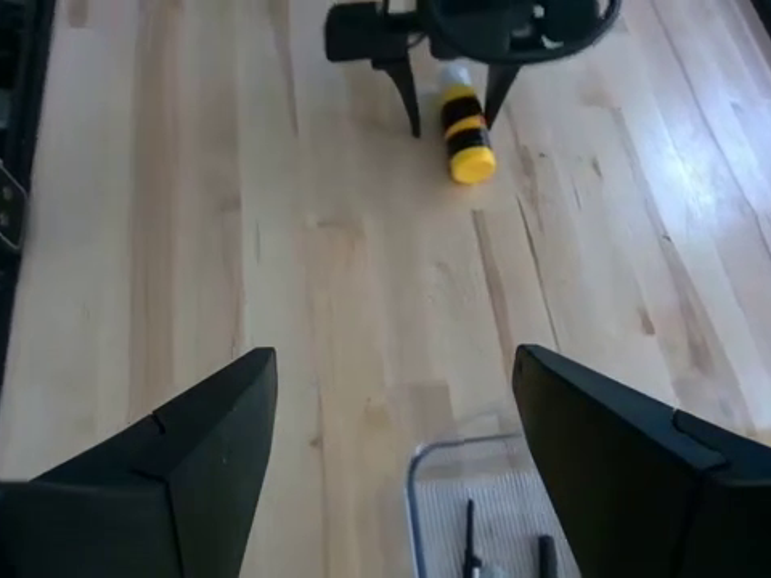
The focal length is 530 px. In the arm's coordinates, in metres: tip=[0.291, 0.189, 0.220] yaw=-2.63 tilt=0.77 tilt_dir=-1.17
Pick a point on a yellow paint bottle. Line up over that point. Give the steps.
Yellow paint bottle: pixel (466, 134)
Going straight down, the gripper lands at: (334, 465)
Gap right in the picture: about 0.094 m
Gap up in the picture: about 0.242 m
Picture right, in the arm's axes = (cos(yaw), sin(yaw)) = (cos(-2.63), sin(-2.63)) = (-0.872, -0.490)
Picture up, in the arm's axes = (-sin(yaw), cos(yaw)) = (0.490, -0.872)
Move = gap right * picture right + gap up * picture up = 0.094 * (-0.872, -0.490) + 0.242 * (0.490, -0.872) = (0.037, -0.257) m
Target = tip + move = (0.291, 0.189) + (0.037, -0.257) = (0.328, -0.068) m
Distance to move = sqrt(0.037^2 + (-0.257)^2) = 0.260 m
Lined up to begin with (within 0.02 m)? 0.260 >= 0.02, so no
